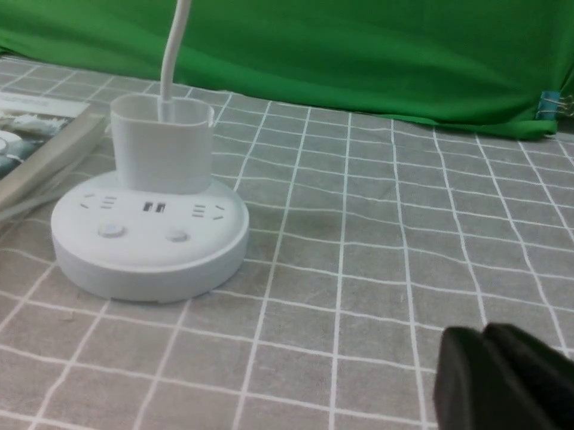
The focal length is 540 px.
camera to the spot at 167,361 longer than camera to the spot at 387,224?
nope

The spot at 332,82 to the spot at 299,34, how far? Measure in cm. Leave out the unit.
6.9

how far away is the spot at 486,226 from the camera in this shot
Measure in cm. Leave out the unit.
47.4

camera to the spot at 332,82 distance pls
Measure in cm. Leave out the unit.
66.0

Compute the depth of the spot at 210,281 in camera coordinates. Measure in cm. Leave out the unit.
35.7

How far from the camera would you say the spot at 117,347 is? Measure in cm. Leave out the unit.
31.3

Tell me how far it is between the spot at 486,226 and the spot at 210,281. Measure in cm. Leave out the unit.
25.5

